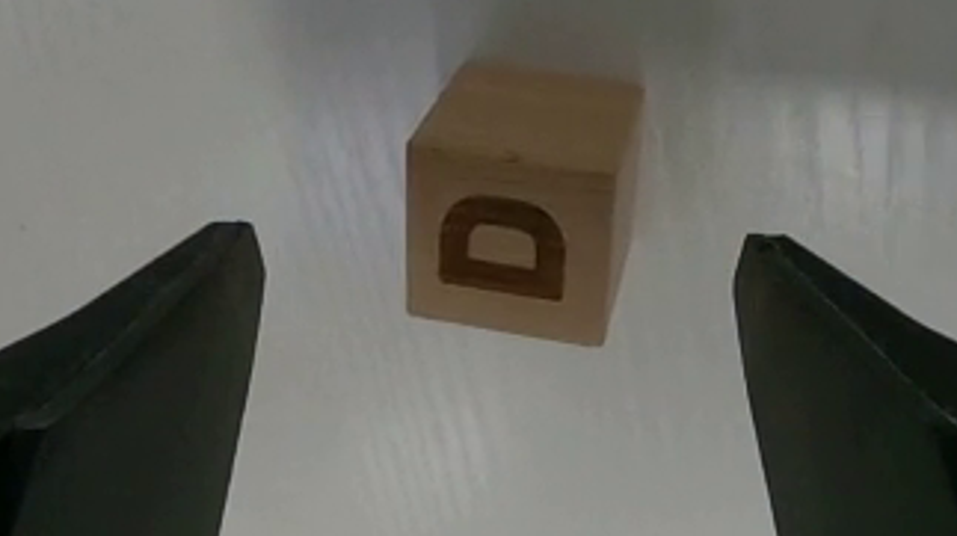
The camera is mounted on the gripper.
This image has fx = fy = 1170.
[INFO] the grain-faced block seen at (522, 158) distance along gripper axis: 18 mm.
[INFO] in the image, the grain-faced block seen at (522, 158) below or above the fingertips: Above.
